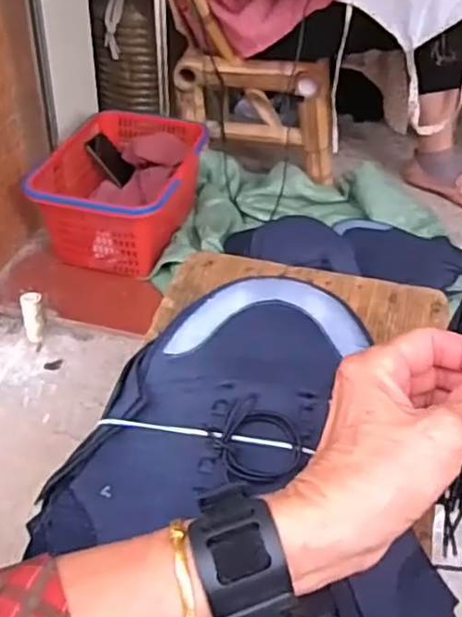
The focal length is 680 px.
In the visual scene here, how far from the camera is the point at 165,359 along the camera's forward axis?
1.535 feet

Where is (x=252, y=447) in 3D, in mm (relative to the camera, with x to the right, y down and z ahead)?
(14, 84, 415)

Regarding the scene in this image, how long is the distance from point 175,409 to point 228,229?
85.5 centimetres

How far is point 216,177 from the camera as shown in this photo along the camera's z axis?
4.447ft

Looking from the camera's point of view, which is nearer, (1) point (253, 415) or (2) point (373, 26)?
(1) point (253, 415)

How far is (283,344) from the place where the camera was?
47.2 cm

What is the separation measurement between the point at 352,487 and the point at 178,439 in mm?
157

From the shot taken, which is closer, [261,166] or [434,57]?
[434,57]

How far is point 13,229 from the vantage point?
3.912 feet

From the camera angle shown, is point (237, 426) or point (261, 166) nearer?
point (237, 426)

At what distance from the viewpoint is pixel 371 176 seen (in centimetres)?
133.5

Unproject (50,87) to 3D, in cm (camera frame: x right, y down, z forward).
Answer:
(-30.6, -37.7, 115.2)

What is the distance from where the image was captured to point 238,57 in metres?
1.22

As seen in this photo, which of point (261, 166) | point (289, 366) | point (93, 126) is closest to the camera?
point (289, 366)

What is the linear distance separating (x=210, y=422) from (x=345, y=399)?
0.13 metres

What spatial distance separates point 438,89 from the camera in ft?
4.17

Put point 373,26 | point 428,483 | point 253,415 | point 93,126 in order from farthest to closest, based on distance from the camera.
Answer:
point 93,126 > point 373,26 > point 253,415 > point 428,483

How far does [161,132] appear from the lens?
1.33 meters

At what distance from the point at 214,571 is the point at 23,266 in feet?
3.32

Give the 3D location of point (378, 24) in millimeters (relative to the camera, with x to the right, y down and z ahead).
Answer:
(263, -502, 1171)

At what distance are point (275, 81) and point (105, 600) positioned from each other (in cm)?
112.0

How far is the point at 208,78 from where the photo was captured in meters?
1.26

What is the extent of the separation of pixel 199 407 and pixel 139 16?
123.4cm
